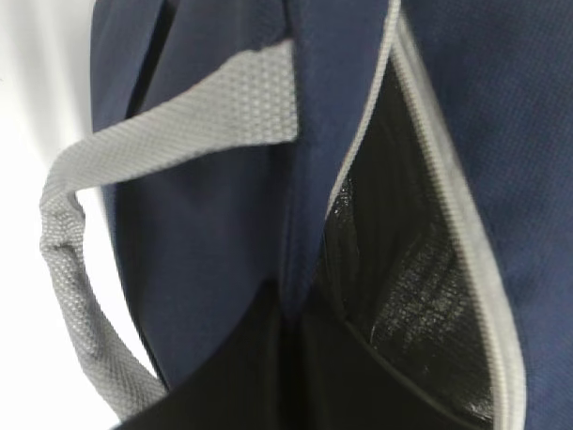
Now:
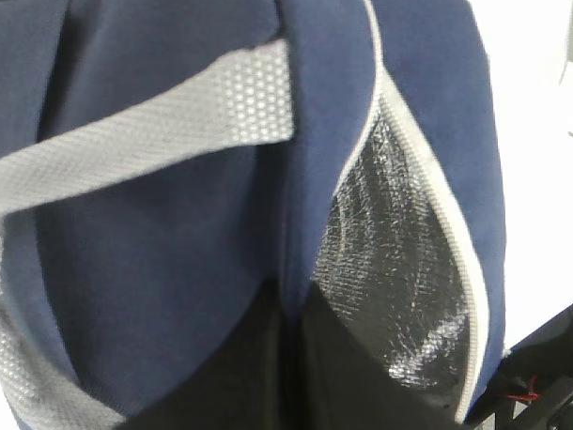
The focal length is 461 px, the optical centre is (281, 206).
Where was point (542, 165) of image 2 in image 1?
out of view
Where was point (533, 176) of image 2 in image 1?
out of view
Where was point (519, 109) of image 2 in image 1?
out of view
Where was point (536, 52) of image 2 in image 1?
out of view
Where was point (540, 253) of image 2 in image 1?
out of view
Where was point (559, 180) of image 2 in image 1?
out of view
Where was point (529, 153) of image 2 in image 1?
out of view
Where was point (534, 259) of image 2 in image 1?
out of view
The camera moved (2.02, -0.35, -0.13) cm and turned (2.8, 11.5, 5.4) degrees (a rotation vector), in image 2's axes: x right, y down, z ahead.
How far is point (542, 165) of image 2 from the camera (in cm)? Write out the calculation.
In image 1: out of view, so can't triangulate
Depth ≈ 48.8 cm
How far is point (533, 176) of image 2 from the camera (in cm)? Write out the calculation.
In image 1: out of view, so can't triangulate
Depth ≈ 48.2 cm
